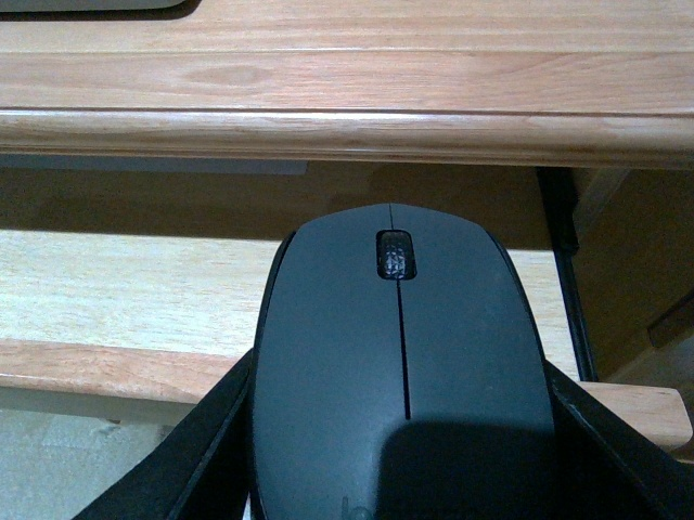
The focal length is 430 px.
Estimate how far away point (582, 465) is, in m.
0.07
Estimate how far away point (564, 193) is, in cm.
23.1
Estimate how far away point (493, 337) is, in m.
0.08
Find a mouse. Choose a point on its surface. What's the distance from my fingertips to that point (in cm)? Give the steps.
Where the fingertips would meet: pixel (381, 362), depth: about 10.0 cm
Mouse: pixel (401, 405), depth: about 7.4 cm
Forward = object depth - fingertip depth = 7.4 - 10.0 = -2.6 cm
Right of the fingertips: about 0.1 cm
Down from the fingertips: about 0.2 cm
Total distance = sqrt(forward^2 + right^2 + down^2) = sqrt((-2.6)^2 + 0.1^2 + 0.2^2) = 2.6 cm
